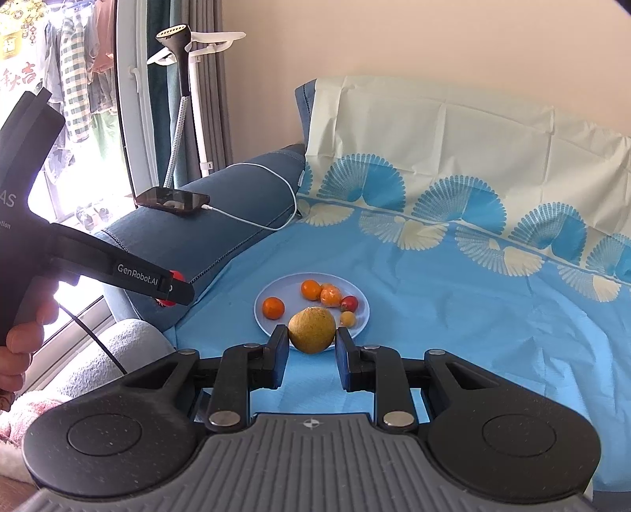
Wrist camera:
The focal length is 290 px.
Operator: does the point at [437, 121] sit further than 30 centimeters away from the lens
Robot: Yep.
Operator: What is the depth value of the yellow fruit seen at [312, 329]? Use centimeters. Number only.
Robot: 13.0
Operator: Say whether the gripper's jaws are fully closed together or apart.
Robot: The gripper's jaws are apart, with a gap between them.
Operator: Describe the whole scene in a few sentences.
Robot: A black gripper points toward a plate of assorted fruit resting on a couch covered with a blue and cream sheet patterned with shells. A phone with a white cable lies on the couch's armrest, and part of another black device is held by a hand on the left. Clothes hang in the bright area beyond the glass at the upper left.
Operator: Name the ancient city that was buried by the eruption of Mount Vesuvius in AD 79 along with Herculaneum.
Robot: Pompeii was buried along with Herculaneum in that eruption.
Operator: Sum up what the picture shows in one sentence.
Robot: A black two-jaw gripper faces a plate of fruit on a couch draped with a shell-patterned sheet.
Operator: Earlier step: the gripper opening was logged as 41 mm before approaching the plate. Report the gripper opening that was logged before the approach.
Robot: 41 mm
Operator: What's the z-distance of the point at [409, 314] from the camera? Use centimeters. Number only.
Robot: 51.9
